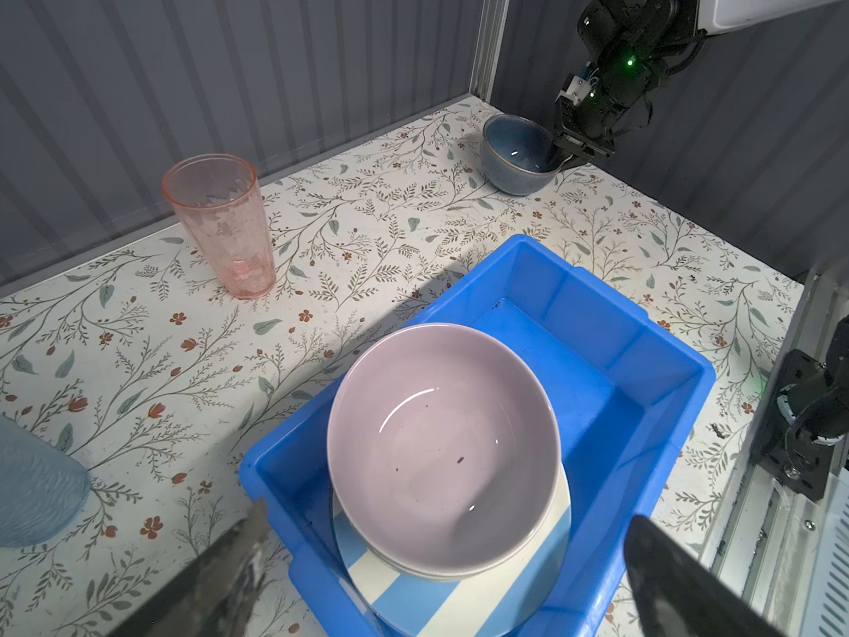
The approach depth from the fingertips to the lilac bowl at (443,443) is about 15.9 cm.
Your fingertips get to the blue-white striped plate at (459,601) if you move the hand 1.7 cm to the right, 20.6 cm down and 9.8 cm forward.
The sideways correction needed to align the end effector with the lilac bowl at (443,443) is 0.5 cm to the right.
